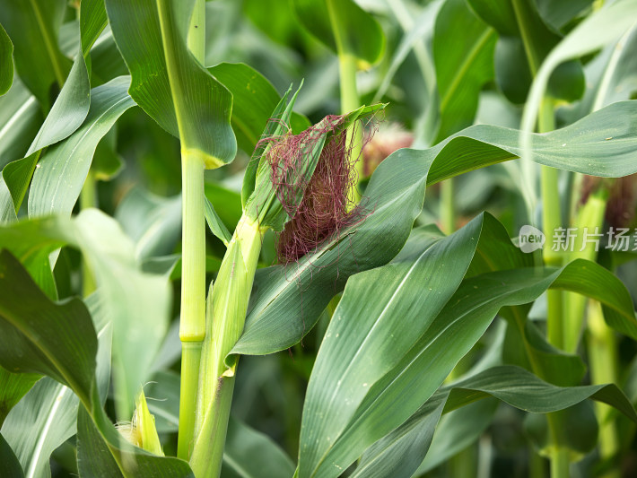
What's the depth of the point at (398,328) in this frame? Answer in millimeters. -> 696 mm
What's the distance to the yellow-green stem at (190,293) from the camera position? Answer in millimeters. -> 702 mm
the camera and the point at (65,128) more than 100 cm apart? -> no
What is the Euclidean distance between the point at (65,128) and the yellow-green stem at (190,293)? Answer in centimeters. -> 20.4 cm
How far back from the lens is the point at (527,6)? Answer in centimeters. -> 88.9 cm
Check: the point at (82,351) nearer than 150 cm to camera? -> yes
